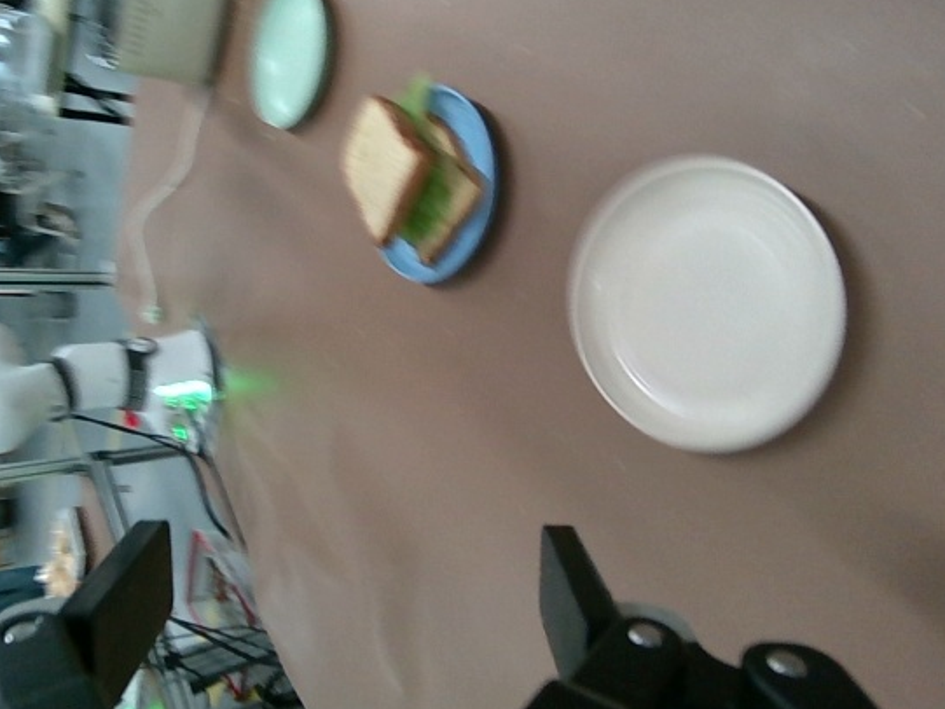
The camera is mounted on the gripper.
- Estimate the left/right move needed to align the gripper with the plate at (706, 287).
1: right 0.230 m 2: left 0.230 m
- 1: right 0.230 m
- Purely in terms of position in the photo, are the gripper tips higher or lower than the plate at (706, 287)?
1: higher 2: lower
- 2: lower
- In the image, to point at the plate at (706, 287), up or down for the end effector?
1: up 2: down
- 1: up
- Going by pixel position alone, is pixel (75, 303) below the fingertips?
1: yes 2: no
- 2: no
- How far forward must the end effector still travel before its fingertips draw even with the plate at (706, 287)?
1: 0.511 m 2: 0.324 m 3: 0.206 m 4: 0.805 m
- 2: 0.324 m
